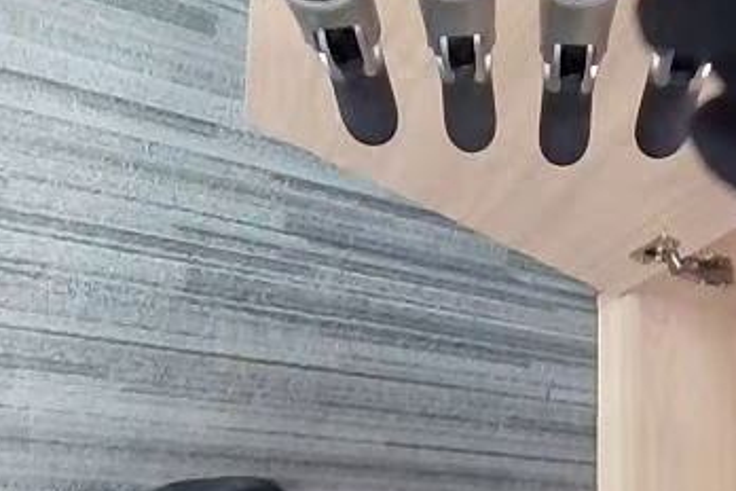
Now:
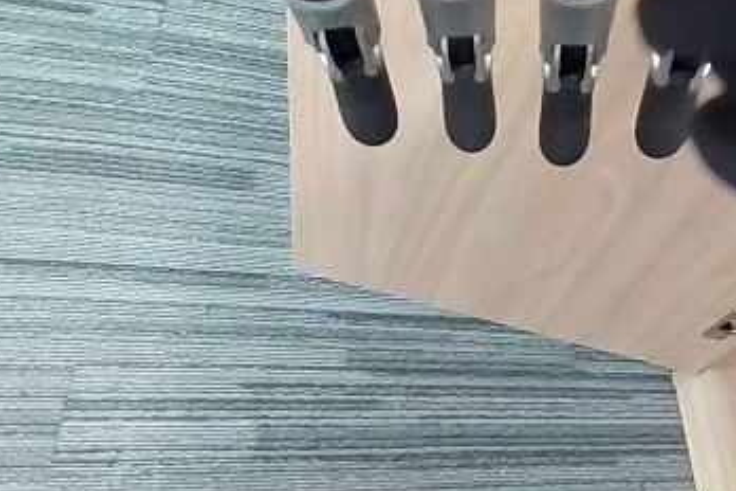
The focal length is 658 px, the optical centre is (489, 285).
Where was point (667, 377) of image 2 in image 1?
[592, 298]
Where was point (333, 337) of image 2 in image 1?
[274, 198]
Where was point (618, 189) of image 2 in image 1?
hidden
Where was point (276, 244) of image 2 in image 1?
[228, 94]
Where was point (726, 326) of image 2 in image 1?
[650, 252]
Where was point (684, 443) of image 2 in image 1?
[595, 359]
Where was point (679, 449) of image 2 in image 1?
[590, 364]
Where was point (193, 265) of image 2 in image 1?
[141, 99]
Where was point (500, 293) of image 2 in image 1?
[447, 184]
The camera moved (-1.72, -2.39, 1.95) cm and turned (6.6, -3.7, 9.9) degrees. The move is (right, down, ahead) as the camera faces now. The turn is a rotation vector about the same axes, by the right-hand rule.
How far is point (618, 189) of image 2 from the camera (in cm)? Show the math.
Match in image 1: hidden, so can't triangulate
Depth ≈ 39.6 cm
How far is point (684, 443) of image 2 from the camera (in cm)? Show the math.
Match in image 1: (595, 359)
Lens distortion: small
With the camera's turn undone = (595, 359) rotated by (-6.6, 3.7, -9.9) degrees = (660, 414)
Shift in y = 414 - 443 = -29 px
Pixels from centre = 414 - 285 = 129 px
Depth = (focal length · move down - pixels from centre · move ahead) / shift = (658 · (-2.39) - 129 · 1.95) / (-29) = (-1572.62 - 251.55) / (-29) = -1824.17 / (-29) = 62.9 cm
